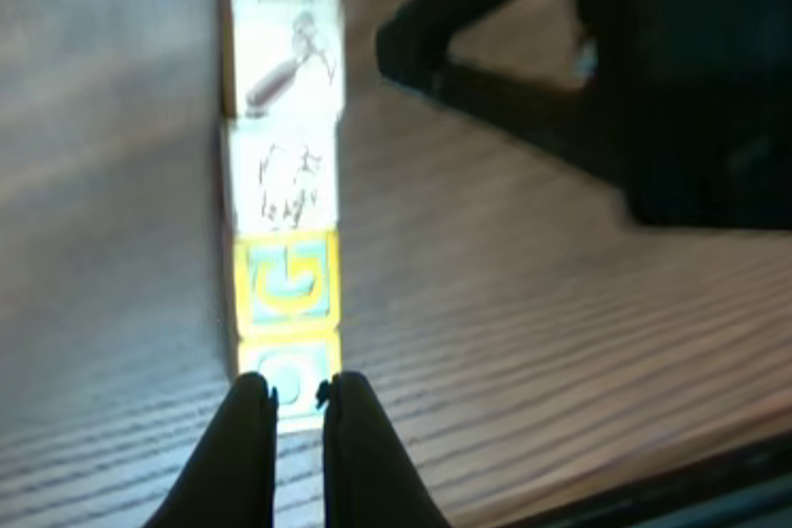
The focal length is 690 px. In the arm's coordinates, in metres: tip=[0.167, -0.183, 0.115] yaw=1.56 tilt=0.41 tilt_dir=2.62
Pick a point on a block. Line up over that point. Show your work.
Block: at (284, 260)
Spot straight below the gripper: (208, 232)
Offset right in the image ≈ 0.018 m
Offset up in the image ≈ -0.002 m
Image right, in the arm's axes = (cos(yaw), sin(yaw)) = (cos(1.56), sin(1.56)) = (0.011, 1.000)
Image up, in the arm's axes = (-sin(yaw), cos(yaw)) = (-1.000, 0.011)
Move = offset right * image right + offset up * image up = 0.018 * (0.011, 1.000) + (-0.002) * (-1.000, 0.011) = (0.002, 0.018) m
Goal = tip + move = (0.167, -0.183) + (0.002, 0.018) = (0.169, -0.165) m
Length of the move = sqrt(0.002^2 + 0.018^2) = 0.018 m
Lined up before the move (within 0.02 m)? 0.018 < 0.02, so yes
